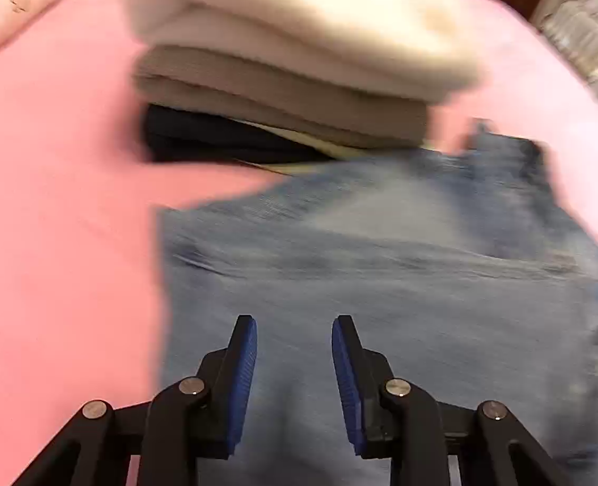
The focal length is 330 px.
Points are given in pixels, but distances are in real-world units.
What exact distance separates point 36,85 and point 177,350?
16.11 inches

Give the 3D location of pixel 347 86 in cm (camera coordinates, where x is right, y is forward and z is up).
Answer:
(3.3, 19.9, 10.4)

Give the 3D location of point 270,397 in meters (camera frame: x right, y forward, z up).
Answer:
(-0.016, 0.180, -0.092)

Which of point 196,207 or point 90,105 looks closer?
point 196,207

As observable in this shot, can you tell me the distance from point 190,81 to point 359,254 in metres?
0.17

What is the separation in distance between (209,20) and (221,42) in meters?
0.02

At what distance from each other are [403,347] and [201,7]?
257 mm

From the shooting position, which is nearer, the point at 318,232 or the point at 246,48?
the point at 246,48

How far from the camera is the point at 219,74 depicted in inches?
7.77

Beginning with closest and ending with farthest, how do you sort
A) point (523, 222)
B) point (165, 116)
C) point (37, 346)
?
1. point (37, 346)
2. point (165, 116)
3. point (523, 222)

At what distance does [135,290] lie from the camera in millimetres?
201

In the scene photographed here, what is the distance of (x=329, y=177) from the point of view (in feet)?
0.81

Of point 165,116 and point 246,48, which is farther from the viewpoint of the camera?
point 165,116

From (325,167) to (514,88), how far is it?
46.9 cm

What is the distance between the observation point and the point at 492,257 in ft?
0.81

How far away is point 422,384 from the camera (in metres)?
0.20

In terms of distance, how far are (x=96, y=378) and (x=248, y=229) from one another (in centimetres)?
14.8

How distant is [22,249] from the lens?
196mm

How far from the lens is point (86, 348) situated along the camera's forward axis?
175 millimetres

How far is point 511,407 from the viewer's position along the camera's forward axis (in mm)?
194

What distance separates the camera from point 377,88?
0.639 ft

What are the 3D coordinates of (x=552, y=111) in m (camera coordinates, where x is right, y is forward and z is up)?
(0.486, 0.445, 0.250)

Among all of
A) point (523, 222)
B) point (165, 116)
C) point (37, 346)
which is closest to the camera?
point (37, 346)
